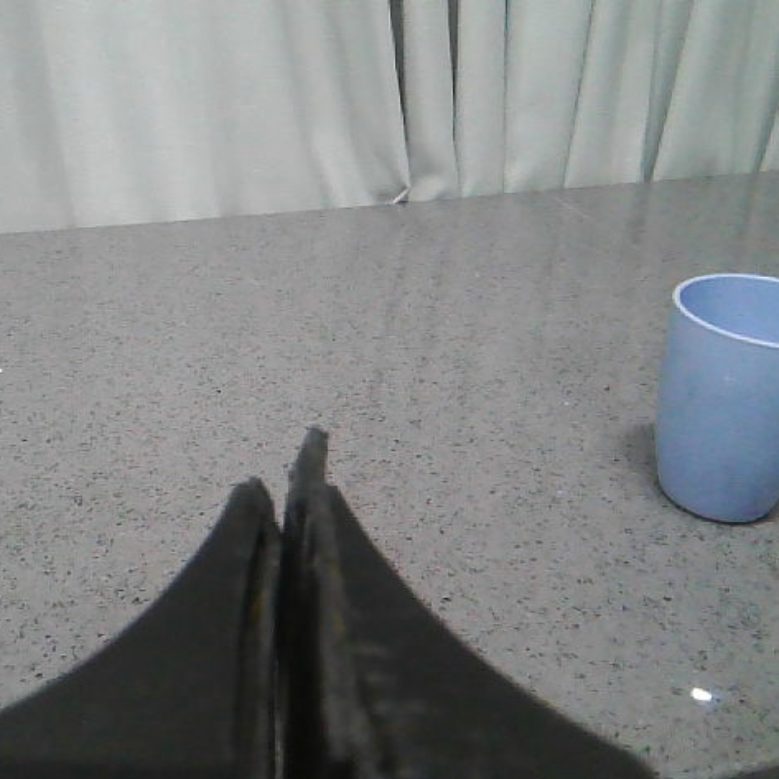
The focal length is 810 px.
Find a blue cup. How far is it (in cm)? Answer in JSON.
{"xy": [738, 397], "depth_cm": 35.8}
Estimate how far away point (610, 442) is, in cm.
46.4
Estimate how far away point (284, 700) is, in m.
0.095
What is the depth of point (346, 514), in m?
0.102
